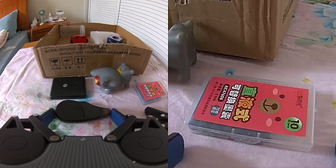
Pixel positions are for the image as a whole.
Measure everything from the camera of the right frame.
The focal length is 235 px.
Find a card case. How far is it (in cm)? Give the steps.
Position in the image: (253, 113)
Edge pixels: (196, 104), (314, 119)
Span in the image = √((314 - 196)² + (119 - 104)²) = 119 px
Physical span ≈ 8.4 cm
Distance from the camera = focal length × physical span / span in the image = 235 × 8.4 / 119 = 16.6 cm
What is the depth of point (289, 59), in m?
0.219
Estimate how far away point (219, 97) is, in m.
0.171
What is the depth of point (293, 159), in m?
0.143
